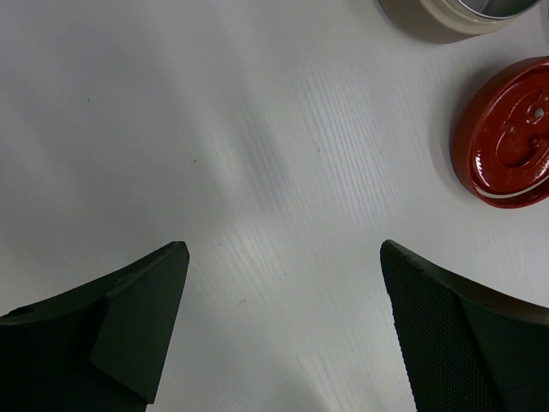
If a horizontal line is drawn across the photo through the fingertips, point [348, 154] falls above it.
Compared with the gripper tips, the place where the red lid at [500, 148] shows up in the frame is higher.
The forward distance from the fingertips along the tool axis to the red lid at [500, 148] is 0.126 meters.
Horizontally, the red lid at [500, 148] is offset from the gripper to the right.
